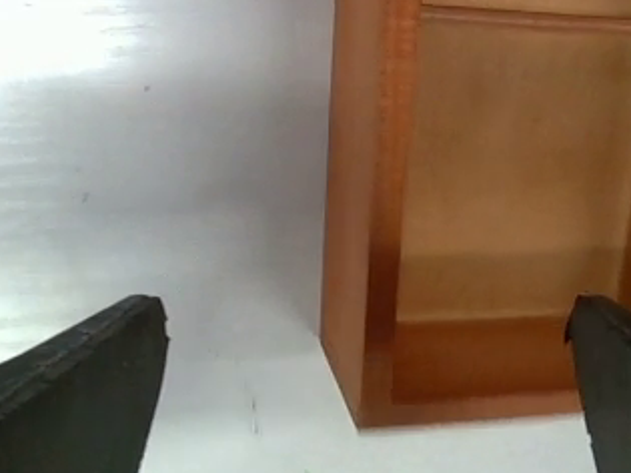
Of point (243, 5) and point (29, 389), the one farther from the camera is point (243, 5).
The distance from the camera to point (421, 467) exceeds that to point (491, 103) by 3.1 cm.
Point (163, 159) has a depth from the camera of 19.4 cm.
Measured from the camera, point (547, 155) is 20.7 cm away.
